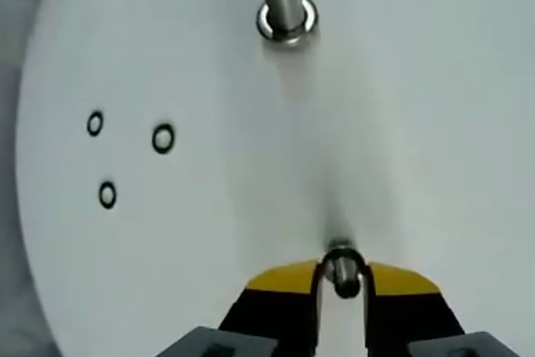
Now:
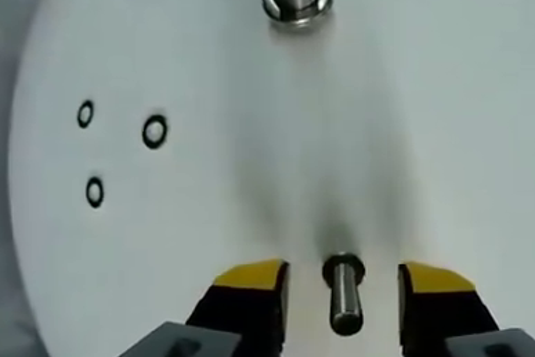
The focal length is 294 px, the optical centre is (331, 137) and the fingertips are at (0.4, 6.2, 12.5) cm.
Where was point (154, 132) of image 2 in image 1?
[162, 140]
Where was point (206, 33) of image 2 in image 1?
[205, 49]
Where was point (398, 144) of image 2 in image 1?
[382, 150]
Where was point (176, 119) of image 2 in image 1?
[182, 128]
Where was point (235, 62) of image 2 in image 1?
[233, 77]
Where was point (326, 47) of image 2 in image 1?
[316, 63]
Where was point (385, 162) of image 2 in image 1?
[370, 167]
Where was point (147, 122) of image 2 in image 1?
[155, 130]
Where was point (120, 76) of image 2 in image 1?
[126, 87]
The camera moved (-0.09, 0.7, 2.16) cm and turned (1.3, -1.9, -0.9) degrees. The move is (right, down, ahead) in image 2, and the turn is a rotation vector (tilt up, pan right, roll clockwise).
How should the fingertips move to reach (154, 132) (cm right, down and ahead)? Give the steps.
In image 1: (162, 140)
Lens distortion: large, but it has little effect on this depth
Corrected for the turn = (162, 140) rotated by (-1.3, 1.9, 0.9) degrees = (175, 144)
Parallax in x = 175 - 154 = 21 px
Pixels from centre = 175 - 331 = -156 px
Depth = (focal length × move right - pixels from centre × move ahead) / parallax = (294 × (-0.09) - (-156) × 2.16) / 21 = (-26.46 - (-336.96)) / 21 = 310.5 / 21 = 14.8 cm
Right of the camera ≈ -10.2 cm
Down from the camera ≈ -0.3 cm
From the fingertips = (right, down, depth) - fingertips = (-10.2, -0.3, 14.8) - (0.4, 6.2, 12.5) = (-10.6, -6.5, 2.3) cm
Between the fingers? no
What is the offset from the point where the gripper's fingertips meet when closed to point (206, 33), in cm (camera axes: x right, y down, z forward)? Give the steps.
In image 1: (205, 49)
Lens distortion: too large to triangulate
Depth by eye ≈ 15.2 cm
Right of the camera ≈ -7.2 cm
Down from the camera ≈ -6.0 cm
From the fingertips = (right, down, depth) - fingertips = (-7.2, -6.0, 15.2) - (0.4, 6.2, 12.5) = (-7.6, -12.2, 2.7) cm
Between the fingers? no
